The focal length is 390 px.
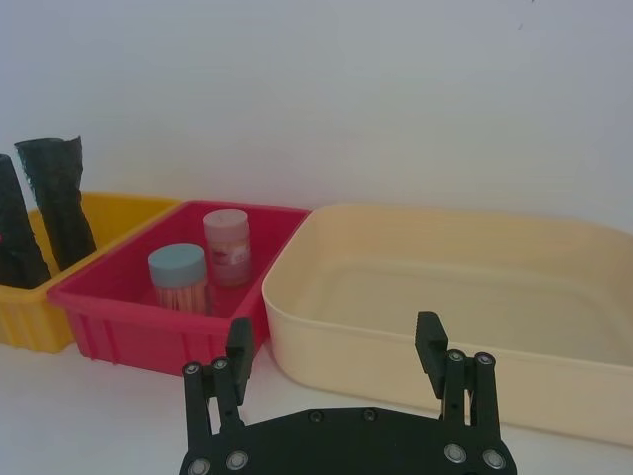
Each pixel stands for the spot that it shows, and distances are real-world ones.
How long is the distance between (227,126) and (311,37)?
164 mm

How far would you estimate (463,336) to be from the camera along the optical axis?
0.374 metres

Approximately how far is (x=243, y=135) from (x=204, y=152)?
0.233ft

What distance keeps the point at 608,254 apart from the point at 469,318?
171mm

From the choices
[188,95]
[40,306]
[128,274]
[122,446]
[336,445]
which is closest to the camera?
[336,445]

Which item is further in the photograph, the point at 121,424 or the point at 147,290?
the point at 147,290

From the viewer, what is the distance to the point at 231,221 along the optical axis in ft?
1.407

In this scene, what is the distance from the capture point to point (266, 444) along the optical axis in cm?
10.3

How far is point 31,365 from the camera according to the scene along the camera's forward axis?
1.149 ft

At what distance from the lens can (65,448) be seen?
0.280m

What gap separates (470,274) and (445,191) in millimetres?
104

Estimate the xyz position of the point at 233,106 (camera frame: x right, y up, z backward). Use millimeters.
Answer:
(-110, 174, -520)

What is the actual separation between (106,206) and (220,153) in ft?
0.570

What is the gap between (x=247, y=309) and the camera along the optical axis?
12.60 inches

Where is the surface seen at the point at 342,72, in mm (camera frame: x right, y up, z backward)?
(30, 193, -459)

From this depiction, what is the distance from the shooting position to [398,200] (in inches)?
19.88

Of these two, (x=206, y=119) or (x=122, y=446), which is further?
(x=206, y=119)

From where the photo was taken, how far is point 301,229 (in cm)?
42.3

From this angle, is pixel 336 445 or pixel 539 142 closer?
pixel 336 445

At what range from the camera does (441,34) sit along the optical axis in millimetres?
413

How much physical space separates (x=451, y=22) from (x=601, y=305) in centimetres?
32.6

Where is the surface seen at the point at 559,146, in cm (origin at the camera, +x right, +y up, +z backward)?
(26.3, 9.9, -42.2)

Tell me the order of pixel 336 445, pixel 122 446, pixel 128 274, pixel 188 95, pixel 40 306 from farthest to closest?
1. pixel 188 95
2. pixel 128 274
3. pixel 40 306
4. pixel 122 446
5. pixel 336 445
